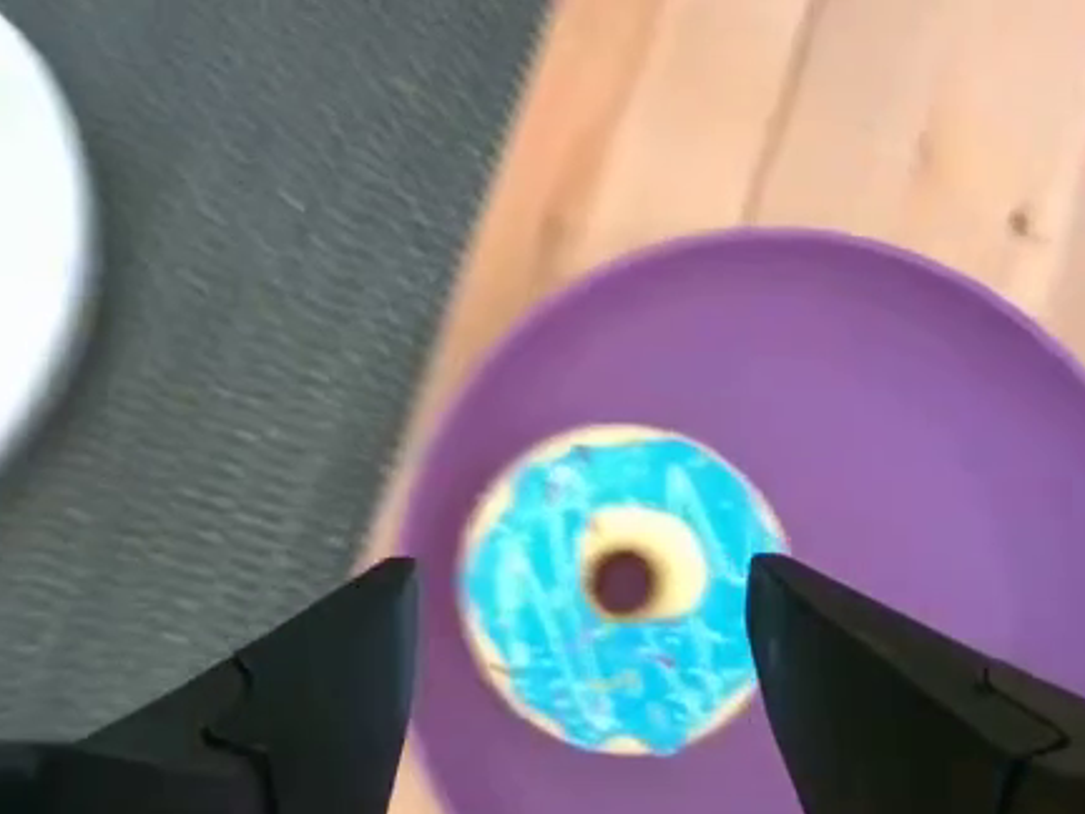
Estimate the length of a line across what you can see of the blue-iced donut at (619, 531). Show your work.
Real size ≈ 7.8 cm
Opposite edges: (580, 745), (651, 431)
Apparent size = √((651 - 580)² + (745 - 431)²) = 322 px
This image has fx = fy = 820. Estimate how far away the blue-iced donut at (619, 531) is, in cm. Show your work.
Depth = focal length · real size / apparent size = 820 · 7.8 / 322 = 19.9 cm
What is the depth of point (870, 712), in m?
0.075
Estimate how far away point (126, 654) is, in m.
0.237
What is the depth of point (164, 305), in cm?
24.9
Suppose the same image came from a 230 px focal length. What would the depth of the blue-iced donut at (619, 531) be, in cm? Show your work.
Depth = focal length · real size / apparent size = 230 · 7.8 / 322 = 5.6 cm
